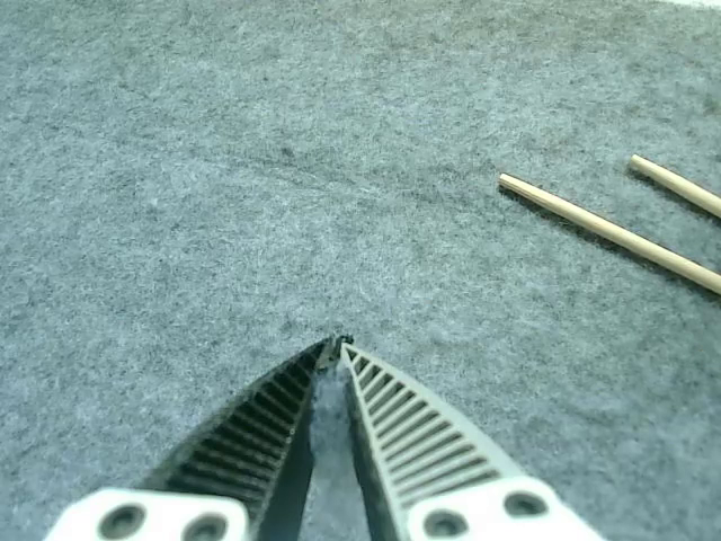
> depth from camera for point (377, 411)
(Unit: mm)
about 94 mm
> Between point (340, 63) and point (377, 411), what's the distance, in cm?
about 19.6 cm
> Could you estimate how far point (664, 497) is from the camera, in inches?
about 5.7 in
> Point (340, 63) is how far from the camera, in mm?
about 244 mm
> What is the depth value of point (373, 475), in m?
about 0.083 m
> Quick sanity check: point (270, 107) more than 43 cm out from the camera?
no
